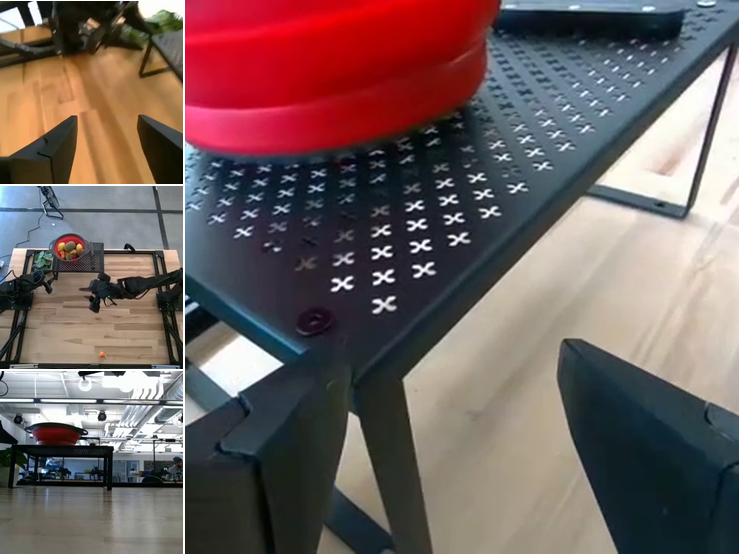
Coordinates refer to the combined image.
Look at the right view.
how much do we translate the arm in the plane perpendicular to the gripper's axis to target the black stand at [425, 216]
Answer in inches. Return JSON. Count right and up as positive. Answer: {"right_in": -0.2, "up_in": 0.8}
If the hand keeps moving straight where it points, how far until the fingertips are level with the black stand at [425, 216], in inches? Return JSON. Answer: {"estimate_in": 2.5}
